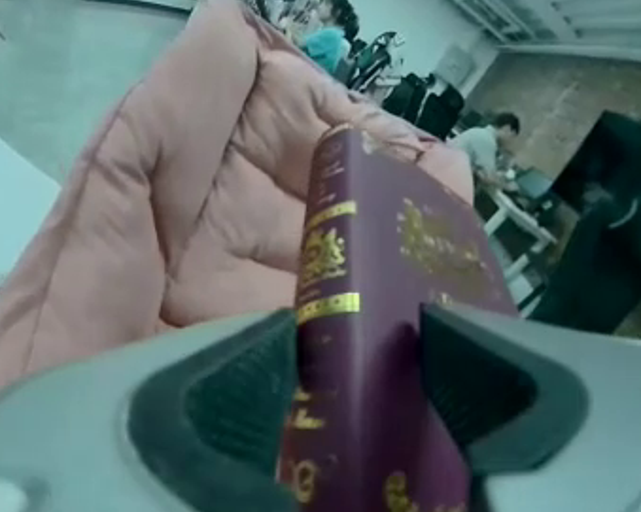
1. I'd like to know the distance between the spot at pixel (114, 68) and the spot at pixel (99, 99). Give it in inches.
19.1 in
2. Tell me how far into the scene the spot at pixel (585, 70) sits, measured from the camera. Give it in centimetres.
175.9 cm
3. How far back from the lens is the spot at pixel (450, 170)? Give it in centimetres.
55.6 cm
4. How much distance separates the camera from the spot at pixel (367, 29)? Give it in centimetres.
334.7 cm
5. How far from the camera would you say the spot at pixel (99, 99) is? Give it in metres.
1.234 m
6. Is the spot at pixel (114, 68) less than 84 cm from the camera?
no
